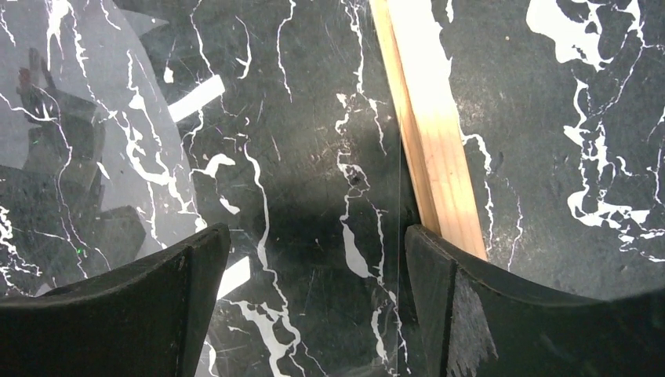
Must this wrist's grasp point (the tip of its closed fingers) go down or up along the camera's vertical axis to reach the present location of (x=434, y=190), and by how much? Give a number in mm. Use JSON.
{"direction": "up", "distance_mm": 18}

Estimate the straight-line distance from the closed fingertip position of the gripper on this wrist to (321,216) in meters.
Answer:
0.011

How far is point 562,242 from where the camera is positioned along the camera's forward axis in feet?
0.474

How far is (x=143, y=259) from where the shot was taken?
3.95 inches

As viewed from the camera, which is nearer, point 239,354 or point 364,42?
point 364,42

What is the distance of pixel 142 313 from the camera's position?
8.0 centimetres

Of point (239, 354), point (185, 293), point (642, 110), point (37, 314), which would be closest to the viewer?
point (37, 314)

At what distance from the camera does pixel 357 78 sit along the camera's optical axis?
0.149 meters

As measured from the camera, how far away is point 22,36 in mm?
168

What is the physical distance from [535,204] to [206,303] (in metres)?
0.138

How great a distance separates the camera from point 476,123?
14.4cm

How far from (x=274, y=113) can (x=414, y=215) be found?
0.257 ft

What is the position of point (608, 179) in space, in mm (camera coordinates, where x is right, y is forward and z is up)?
(114, 139, 5)

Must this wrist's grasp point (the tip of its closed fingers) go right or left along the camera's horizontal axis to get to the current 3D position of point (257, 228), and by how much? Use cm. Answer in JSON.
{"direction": "left", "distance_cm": 2.8}

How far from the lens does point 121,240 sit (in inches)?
6.85

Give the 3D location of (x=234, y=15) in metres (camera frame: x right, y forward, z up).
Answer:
(-0.044, 0.152, 0.080)

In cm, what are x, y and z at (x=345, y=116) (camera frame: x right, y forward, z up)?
(0.6, 15.1, 3.3)

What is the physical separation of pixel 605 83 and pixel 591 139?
22 mm

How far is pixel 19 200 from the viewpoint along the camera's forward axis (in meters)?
0.180

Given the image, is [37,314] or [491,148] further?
[491,148]

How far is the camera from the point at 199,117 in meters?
0.161

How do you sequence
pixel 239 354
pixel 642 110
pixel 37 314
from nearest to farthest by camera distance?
pixel 37 314
pixel 642 110
pixel 239 354

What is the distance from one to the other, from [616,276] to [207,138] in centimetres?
19.1

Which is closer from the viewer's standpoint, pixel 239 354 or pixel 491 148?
pixel 491 148

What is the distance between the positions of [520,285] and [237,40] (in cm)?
14.6

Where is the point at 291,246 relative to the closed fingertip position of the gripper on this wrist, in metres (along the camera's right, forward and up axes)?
(-0.012, 0.013, -0.008)

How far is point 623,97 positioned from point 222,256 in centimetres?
17.4
